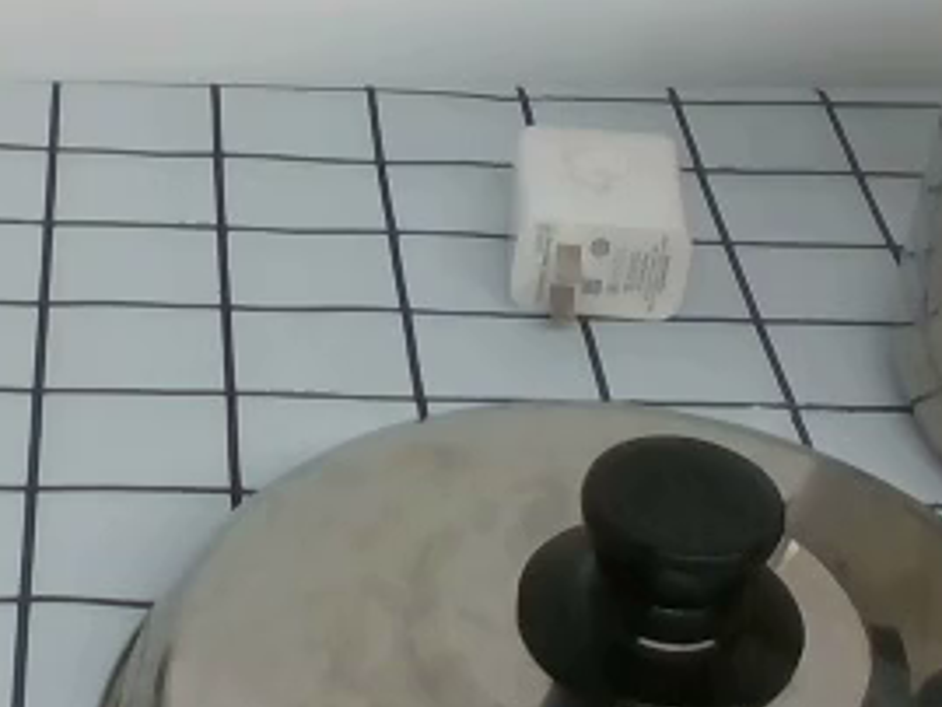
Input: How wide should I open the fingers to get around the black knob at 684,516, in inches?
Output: 1.4 in
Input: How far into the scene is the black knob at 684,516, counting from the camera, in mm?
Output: Close to 374 mm.
